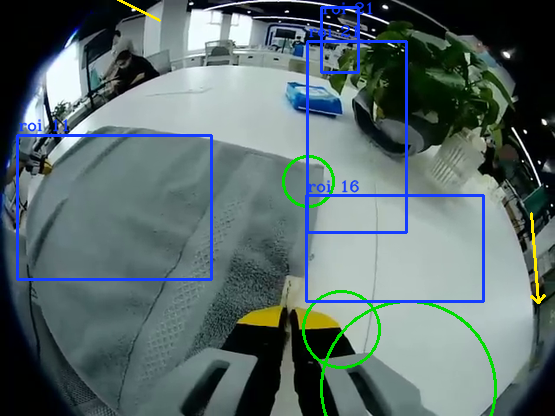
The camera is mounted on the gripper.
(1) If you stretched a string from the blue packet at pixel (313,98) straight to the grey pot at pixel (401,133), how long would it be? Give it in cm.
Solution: 19.1 cm
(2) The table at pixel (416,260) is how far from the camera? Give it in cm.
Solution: 15.9 cm
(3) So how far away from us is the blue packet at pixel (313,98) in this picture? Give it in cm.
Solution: 31.8 cm
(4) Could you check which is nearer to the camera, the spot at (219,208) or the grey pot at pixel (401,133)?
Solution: the spot at (219,208)
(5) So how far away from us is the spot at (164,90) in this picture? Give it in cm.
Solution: 40.9 cm
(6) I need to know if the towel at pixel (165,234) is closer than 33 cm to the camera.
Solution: yep
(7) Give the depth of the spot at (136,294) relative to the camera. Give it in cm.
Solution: 10.1 cm
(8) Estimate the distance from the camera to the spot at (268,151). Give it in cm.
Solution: 22.6 cm
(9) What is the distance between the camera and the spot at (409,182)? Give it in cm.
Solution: 24.7 cm
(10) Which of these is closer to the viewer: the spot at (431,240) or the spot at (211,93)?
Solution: the spot at (431,240)
